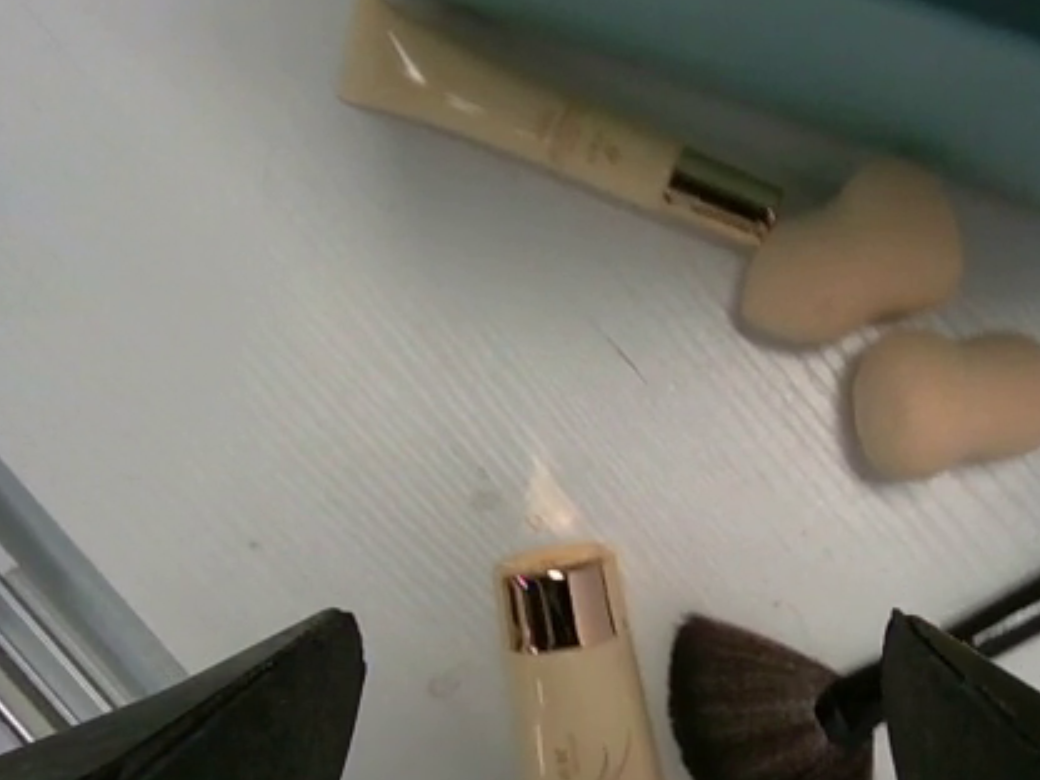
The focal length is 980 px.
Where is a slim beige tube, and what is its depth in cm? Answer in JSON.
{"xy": [548, 116], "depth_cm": 25.9}
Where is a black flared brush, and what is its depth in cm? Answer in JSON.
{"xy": [786, 741], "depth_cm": 26.6}
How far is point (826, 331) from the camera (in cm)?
25.2
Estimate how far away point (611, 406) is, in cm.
27.1
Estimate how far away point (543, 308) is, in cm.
27.0
